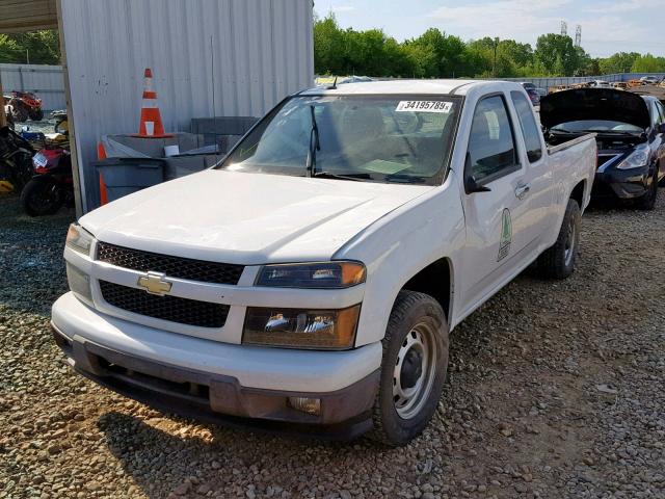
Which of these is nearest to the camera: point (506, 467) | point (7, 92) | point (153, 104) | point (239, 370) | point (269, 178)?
point (239, 370)

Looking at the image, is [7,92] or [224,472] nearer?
[224,472]

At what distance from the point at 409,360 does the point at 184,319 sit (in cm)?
112

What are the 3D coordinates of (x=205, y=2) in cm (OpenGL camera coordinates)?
(-175, 340, -888)

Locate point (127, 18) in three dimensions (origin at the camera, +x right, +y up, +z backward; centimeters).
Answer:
(-252, 284, -791)

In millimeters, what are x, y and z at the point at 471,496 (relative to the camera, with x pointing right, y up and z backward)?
(618, -1100, -2873)

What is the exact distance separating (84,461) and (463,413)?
1988mm

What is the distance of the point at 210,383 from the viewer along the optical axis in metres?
2.62

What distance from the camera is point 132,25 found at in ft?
26.3

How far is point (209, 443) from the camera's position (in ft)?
10.6

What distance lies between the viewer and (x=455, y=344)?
448 centimetres

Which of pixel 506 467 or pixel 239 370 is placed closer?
pixel 239 370

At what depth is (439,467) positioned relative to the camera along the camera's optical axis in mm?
3074

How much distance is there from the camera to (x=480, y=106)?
4.14 m

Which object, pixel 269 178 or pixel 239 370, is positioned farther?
pixel 269 178

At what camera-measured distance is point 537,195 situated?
15.4 ft

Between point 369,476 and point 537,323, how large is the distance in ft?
8.10

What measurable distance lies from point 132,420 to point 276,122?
218 cm

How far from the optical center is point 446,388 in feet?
12.6

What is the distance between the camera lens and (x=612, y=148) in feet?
30.1

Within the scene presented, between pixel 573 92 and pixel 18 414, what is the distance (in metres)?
8.49

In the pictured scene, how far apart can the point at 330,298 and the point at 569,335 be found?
9.19 ft

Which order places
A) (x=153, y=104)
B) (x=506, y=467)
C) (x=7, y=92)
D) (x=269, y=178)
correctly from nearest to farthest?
1. (x=506, y=467)
2. (x=269, y=178)
3. (x=153, y=104)
4. (x=7, y=92)
